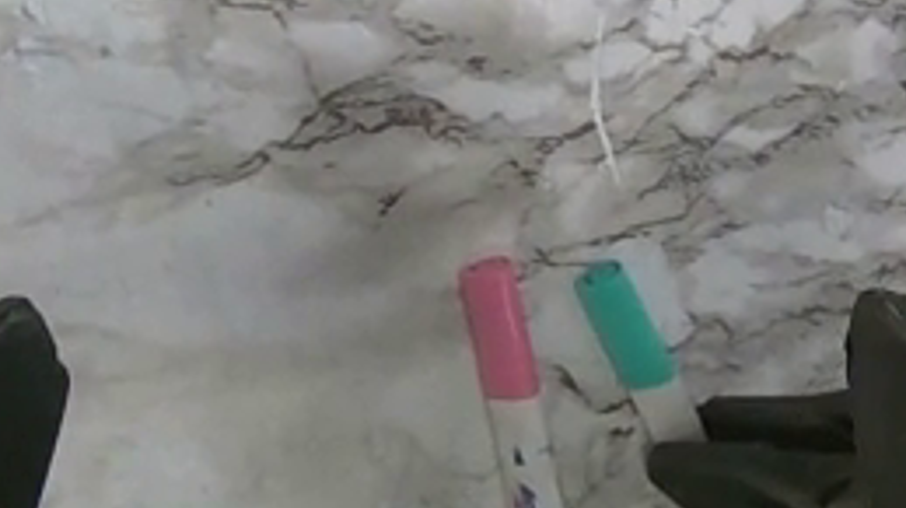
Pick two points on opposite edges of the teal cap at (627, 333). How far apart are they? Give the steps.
Physical span ≈ 3.3 cm
Endpoints: (591, 267), (656, 386)
Span in pixels = sqrt((656 - 591)^2 + (386 - 267)^2) = 136 px
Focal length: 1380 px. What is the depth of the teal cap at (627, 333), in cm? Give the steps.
Depth = focal length * physical span / span in pixels = 1380 * 3.3 / 136 = 33.5 cm
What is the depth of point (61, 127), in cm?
25.7
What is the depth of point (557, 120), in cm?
31.5
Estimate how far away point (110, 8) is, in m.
0.260
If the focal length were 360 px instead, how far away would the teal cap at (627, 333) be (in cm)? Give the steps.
Depth = focal length * physical span / span in pixels = 360 * 3.3 / 136 = 8.7 cm
